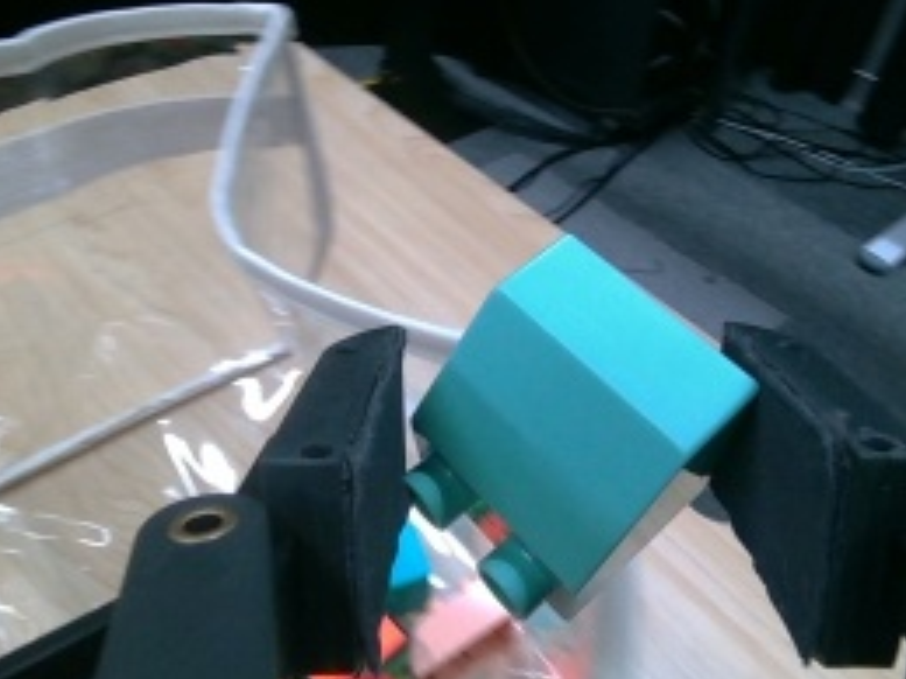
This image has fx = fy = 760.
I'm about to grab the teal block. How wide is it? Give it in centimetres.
3cm
